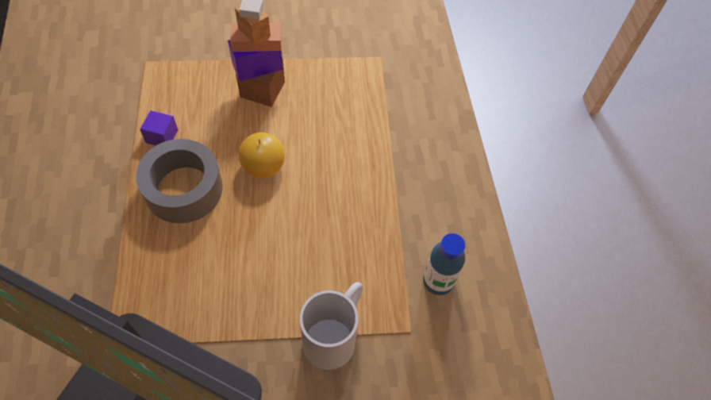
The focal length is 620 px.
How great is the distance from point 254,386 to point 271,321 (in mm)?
88

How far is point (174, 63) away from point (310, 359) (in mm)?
551

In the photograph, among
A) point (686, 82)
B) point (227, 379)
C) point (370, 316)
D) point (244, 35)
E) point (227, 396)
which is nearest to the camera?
point (227, 396)

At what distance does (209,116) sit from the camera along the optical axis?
98.6 centimetres

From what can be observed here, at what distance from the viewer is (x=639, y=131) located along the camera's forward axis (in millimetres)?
2146

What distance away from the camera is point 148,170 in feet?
2.876

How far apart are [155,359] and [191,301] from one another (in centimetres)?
46.9

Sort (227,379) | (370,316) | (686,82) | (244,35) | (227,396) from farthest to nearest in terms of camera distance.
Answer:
(686,82) > (244,35) > (370,316) > (227,379) > (227,396)

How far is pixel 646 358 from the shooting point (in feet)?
5.750

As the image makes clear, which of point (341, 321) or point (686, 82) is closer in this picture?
point (341, 321)

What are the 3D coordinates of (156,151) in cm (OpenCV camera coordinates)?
(-28.4, -7.0, 89.3)

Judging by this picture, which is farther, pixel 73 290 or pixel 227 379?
pixel 73 290

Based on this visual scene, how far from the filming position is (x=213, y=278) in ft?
2.795

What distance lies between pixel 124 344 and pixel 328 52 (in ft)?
2.519

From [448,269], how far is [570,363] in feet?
3.711

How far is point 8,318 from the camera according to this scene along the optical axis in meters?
0.657

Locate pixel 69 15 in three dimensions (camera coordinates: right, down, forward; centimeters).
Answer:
(-49.6, -32.0, 108.3)

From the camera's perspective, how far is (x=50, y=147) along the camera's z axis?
0.948 meters

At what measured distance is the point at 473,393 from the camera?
2.597ft

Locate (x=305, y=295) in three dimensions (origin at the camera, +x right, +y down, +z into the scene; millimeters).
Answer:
(-67, 129, 845)

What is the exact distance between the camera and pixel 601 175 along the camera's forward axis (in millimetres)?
2050

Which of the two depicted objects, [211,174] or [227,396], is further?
[211,174]

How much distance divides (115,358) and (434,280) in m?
0.452
